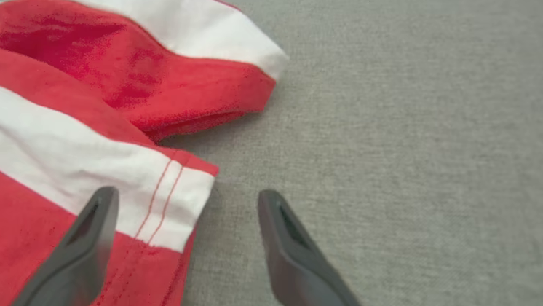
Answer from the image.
### Pixel x=30, y=109 — depth in cm?
About 11.4 centimeters from the camera.

### What depth does the camera see the garment at x=20, y=140 at in cm?
Its depth is about 11.1 centimeters.

### How far is pixel x=346, y=162 from where the picture was taken in cm?
Roughly 16.7 centimeters from the viewpoint.

### Check which of pixel x=231, y=43 and pixel x=291, y=104 is farther from the camera.
Pixel x=291, y=104.

